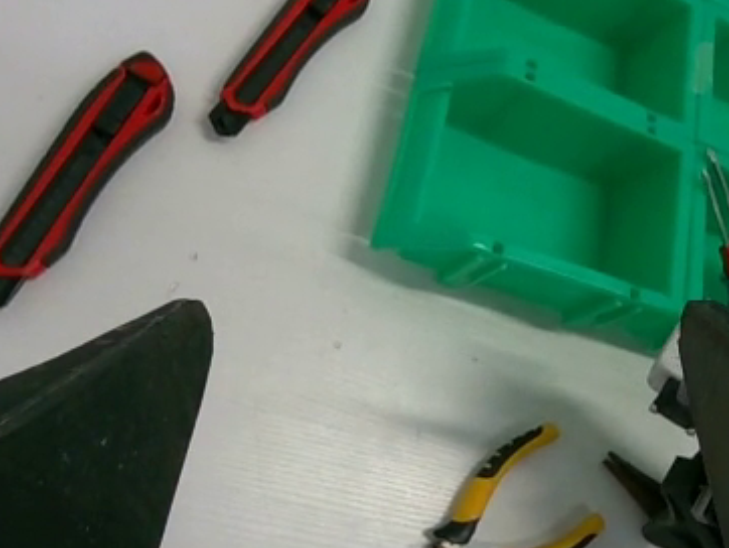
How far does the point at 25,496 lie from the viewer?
0.318 feet

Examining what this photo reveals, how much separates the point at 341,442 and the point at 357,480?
0.87 inches

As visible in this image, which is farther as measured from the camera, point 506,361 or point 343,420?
point 506,361

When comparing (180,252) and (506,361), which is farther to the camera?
(506,361)

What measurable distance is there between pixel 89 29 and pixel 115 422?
394mm

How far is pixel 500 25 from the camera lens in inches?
21.58

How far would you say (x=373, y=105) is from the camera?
0.503 meters

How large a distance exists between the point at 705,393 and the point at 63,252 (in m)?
0.352

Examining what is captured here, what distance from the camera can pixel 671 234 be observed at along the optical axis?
0.456 meters

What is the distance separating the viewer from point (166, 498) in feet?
0.452

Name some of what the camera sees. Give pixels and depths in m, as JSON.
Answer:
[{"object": "green tray", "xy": [510, 266], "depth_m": 0.423}]

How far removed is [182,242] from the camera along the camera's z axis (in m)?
0.443

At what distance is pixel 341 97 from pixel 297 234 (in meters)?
0.097

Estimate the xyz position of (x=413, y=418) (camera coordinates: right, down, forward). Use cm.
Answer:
(2.9, 8.2, 45.5)

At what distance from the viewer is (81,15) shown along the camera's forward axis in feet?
1.511

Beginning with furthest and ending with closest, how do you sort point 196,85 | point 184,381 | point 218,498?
point 196,85
point 218,498
point 184,381

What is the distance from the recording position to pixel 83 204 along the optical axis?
0.418 m

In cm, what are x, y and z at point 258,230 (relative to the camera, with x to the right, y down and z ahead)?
(-5.8, -2.5, 45.7)
